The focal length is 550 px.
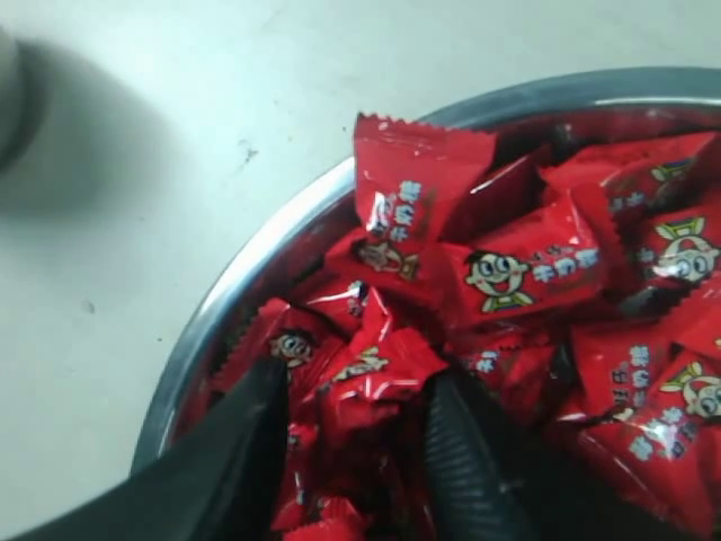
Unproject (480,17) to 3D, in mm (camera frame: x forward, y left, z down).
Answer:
(167, -36, -68)

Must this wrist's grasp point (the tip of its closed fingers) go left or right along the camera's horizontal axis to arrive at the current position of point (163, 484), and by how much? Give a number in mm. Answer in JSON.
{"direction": "left", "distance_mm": 24}

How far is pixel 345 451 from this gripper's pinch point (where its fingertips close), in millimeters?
26

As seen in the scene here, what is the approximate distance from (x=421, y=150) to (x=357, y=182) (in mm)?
16

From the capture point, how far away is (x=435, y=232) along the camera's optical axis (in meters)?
0.122

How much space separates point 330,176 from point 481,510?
8.4cm

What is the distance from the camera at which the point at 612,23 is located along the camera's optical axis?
0.157 meters

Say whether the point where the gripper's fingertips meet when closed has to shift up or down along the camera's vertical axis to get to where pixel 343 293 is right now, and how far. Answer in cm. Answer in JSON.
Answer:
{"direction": "up", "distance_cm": 1.9}

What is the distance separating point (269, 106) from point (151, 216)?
0.055 meters

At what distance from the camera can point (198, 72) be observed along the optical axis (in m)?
0.191

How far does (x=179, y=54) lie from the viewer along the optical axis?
19.4 centimetres

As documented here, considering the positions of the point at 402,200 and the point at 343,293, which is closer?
the point at 402,200

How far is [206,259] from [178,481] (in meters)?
0.119

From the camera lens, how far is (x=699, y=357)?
129mm

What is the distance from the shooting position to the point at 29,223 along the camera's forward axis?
203mm

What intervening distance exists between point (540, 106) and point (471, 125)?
0.015 metres

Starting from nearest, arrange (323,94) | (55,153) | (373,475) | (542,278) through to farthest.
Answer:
1. (542,278)
2. (373,475)
3. (323,94)
4. (55,153)

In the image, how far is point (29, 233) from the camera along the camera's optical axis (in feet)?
0.665

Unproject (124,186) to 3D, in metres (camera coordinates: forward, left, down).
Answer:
(0.194, 0.082, -0.021)

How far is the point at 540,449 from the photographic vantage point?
81mm

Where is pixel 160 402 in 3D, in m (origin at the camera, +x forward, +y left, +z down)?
(0.142, 0.050, 0.040)

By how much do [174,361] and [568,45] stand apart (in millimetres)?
139

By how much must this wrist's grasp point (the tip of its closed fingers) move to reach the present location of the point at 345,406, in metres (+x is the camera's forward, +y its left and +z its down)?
(0.012, 0.003, 0.006)

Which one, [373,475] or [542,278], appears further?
[373,475]

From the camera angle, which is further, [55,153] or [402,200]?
[55,153]

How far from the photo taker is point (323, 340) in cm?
14.8

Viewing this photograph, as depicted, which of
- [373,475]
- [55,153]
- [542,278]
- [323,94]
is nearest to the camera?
[542,278]
